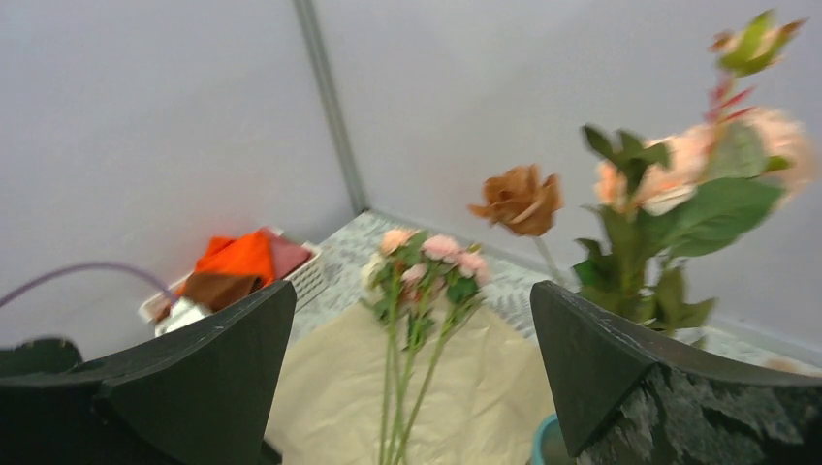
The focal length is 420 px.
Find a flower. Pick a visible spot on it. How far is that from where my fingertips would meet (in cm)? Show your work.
Where the fingertips would meet: pixel (412, 289), depth: about 14.9 cm
Flower: pixel (523, 201), depth: about 22.7 cm
Ahead = object depth - fingertip depth = 22.7 - 14.9 = 7.8 cm
Right of the fingertips: about 6.0 cm
Down from the fingertips: about -3.8 cm
Distance = sqrt(ahead^2 + right^2 + down^2) = sqrt(7.8^2 + 6.0^2 + (-3.8)^2) = 10.5 cm
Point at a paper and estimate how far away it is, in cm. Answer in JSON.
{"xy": [489, 402], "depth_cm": 53.2}
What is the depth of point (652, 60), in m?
0.516
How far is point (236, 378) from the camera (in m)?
0.102
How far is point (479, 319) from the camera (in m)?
0.708
